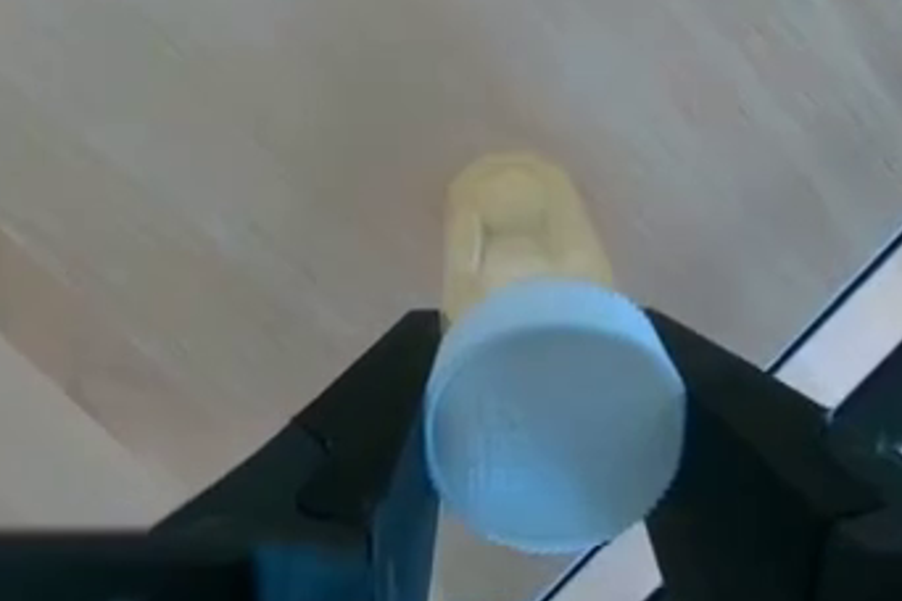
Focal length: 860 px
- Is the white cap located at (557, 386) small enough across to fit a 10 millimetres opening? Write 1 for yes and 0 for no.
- 0
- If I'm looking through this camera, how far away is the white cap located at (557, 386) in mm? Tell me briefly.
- Roughly 79 millimetres from the viewpoint.
